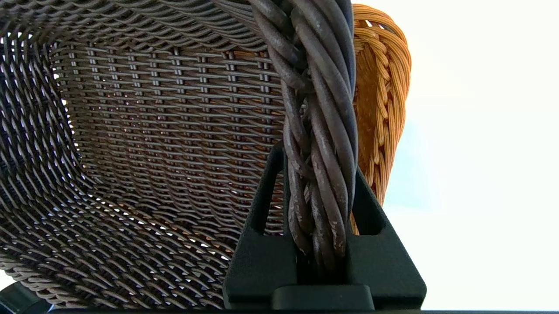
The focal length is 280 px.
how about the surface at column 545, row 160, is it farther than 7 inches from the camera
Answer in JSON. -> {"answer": true}
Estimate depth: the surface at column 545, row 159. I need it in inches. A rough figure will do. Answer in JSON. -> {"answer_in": 13}
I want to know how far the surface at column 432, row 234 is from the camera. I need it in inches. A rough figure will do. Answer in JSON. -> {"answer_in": 16}
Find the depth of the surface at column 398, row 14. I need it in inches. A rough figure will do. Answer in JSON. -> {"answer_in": 13}
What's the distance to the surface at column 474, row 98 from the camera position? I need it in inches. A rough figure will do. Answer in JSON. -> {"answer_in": 13}
